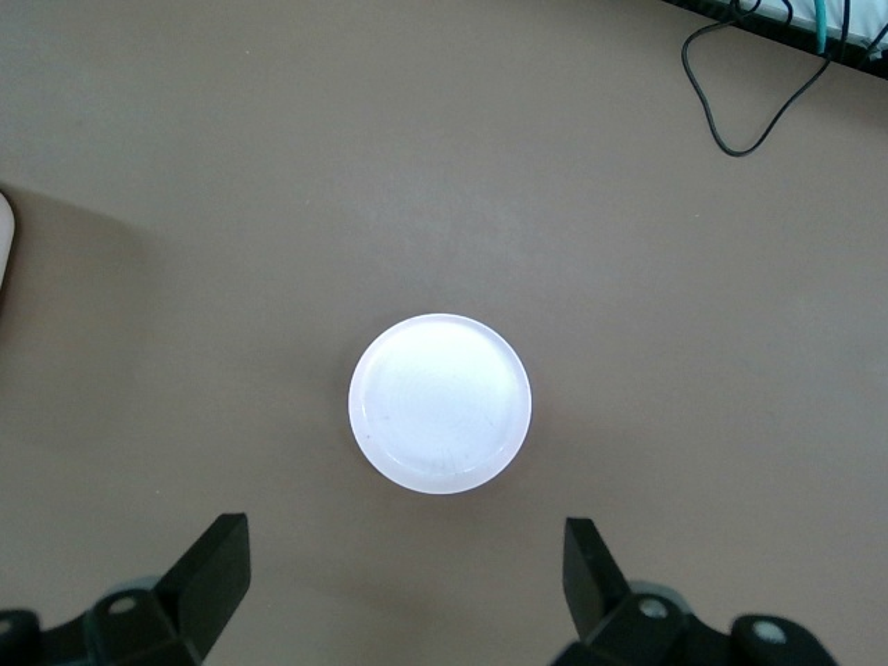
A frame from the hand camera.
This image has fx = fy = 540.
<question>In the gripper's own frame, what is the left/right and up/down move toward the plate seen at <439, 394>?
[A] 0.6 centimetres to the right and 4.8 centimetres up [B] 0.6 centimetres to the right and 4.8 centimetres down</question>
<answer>[B]</answer>
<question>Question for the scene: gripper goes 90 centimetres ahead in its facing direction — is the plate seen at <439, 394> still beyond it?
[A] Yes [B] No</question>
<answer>[B]</answer>
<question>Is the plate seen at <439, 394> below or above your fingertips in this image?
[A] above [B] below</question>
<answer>[A]</answer>
